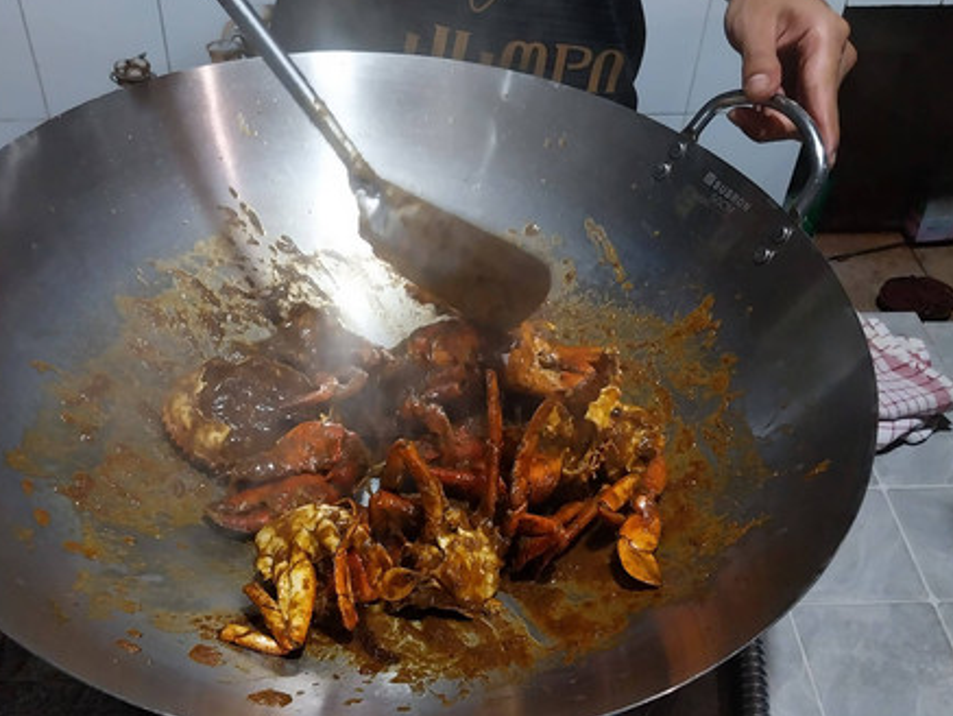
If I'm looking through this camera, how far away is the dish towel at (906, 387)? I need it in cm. 83.5cm
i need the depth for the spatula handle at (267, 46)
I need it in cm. 77.2cm
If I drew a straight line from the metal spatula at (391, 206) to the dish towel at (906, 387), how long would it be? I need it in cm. 37.7cm
